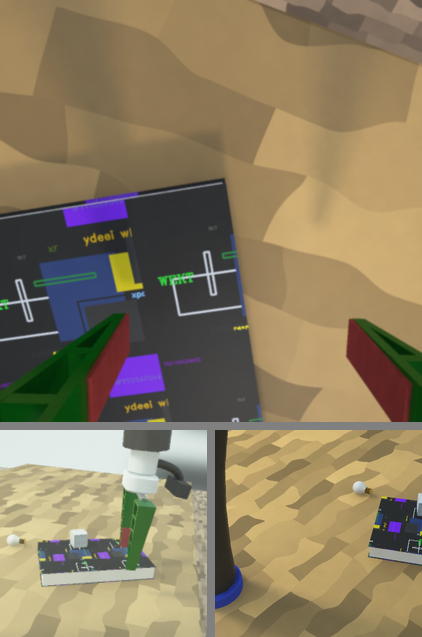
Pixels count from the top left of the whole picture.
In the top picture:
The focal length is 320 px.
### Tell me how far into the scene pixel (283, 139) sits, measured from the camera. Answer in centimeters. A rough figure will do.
16

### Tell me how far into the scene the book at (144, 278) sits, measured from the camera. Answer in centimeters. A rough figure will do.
15

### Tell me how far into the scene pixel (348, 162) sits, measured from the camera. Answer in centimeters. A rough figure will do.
16

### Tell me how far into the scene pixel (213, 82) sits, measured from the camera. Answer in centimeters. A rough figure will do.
15

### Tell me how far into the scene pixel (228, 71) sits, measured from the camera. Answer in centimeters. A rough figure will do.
15

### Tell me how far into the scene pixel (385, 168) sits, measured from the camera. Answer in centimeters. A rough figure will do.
16

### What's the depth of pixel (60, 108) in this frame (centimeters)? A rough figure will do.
16

